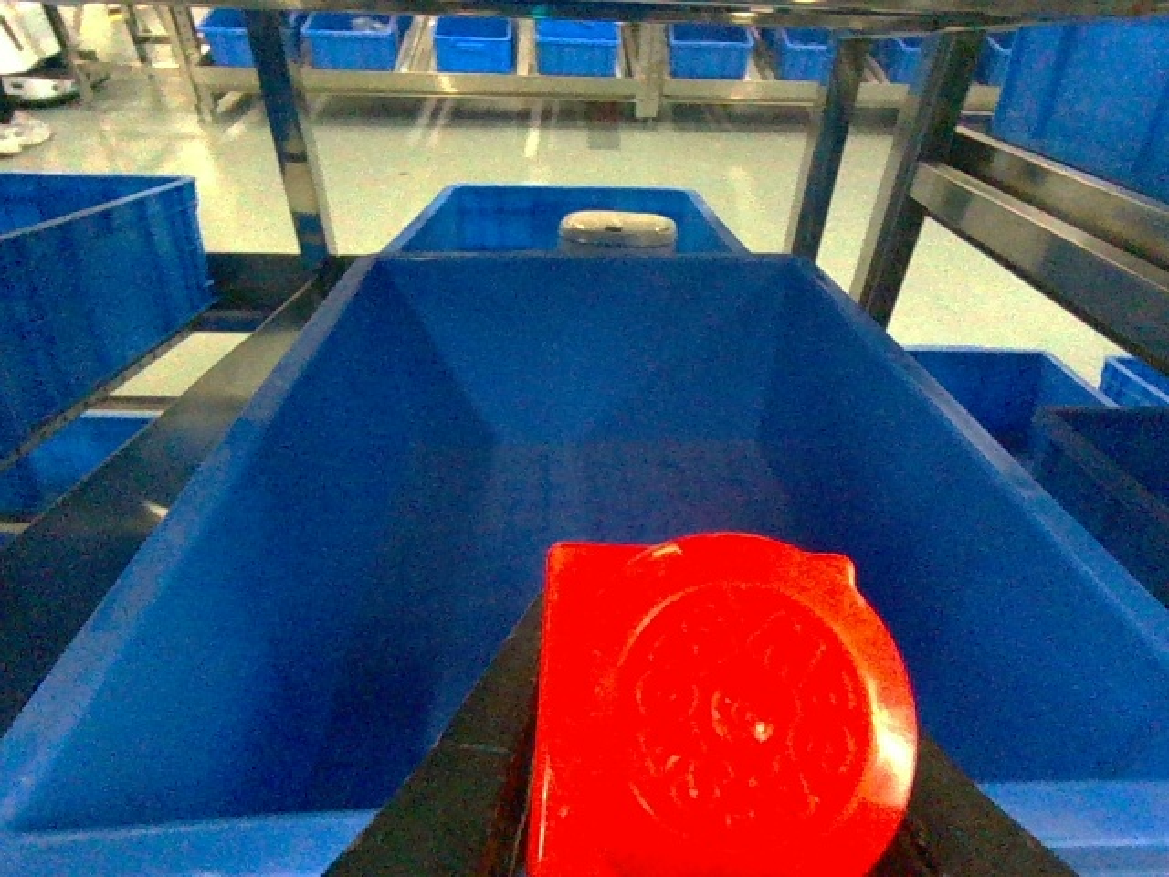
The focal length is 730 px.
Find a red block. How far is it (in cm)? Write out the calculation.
Location: (724, 704)
Edge pixels: (537, 704), (916, 704)
Apparent size = 916 - 537 = 379 px
True size ~ 3.3 cm
Distance from the camera = focal length * true size / apparent size = 730 * 3.3 / 379 = 6.4 cm
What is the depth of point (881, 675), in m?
0.06
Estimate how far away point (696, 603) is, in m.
0.07
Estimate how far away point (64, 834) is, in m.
0.17
